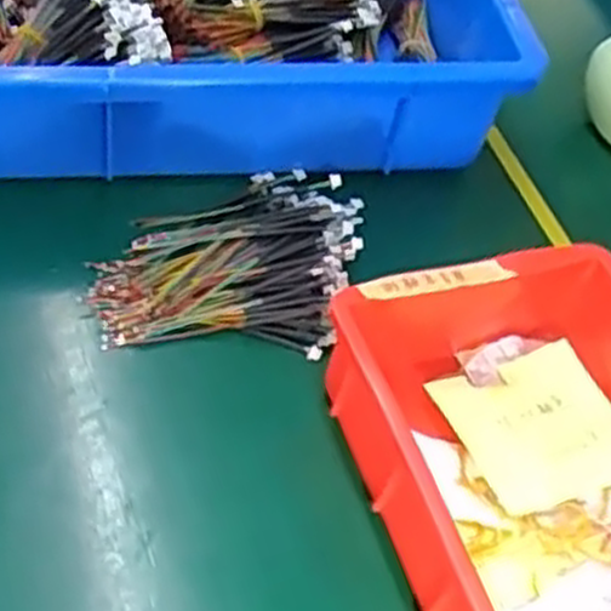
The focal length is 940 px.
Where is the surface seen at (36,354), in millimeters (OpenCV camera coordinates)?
(-125, 23, 427)

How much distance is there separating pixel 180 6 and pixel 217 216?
0.131m

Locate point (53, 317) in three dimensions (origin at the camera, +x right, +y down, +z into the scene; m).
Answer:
(-0.121, 0.006, 0.443)

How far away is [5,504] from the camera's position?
1.234ft

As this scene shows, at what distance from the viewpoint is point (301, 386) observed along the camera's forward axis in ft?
1.454

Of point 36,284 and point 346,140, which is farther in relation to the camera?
point 346,140

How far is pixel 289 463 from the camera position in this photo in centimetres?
41.6

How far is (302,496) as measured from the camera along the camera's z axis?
0.406m

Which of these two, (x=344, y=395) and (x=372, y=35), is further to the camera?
(x=372, y=35)

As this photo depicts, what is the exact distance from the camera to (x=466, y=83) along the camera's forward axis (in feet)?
1.608

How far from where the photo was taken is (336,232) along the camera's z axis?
0.489m

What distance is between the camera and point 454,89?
0.492 metres

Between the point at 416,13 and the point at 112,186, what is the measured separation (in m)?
0.247

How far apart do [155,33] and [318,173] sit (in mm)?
119

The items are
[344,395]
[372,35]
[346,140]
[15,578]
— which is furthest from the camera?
[372,35]

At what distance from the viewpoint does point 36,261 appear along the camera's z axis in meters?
0.464

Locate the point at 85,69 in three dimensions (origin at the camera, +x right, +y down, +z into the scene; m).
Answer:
(-0.106, -0.115, 0.445)

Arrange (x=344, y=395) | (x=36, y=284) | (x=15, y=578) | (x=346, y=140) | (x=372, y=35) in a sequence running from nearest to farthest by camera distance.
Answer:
1. (x=15, y=578)
2. (x=344, y=395)
3. (x=36, y=284)
4. (x=346, y=140)
5. (x=372, y=35)

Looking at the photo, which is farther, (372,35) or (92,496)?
(372,35)

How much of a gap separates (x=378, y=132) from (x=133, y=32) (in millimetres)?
140

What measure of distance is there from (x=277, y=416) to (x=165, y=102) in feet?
0.545

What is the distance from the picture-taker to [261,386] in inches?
17.32

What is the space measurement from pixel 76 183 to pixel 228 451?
0.597ft
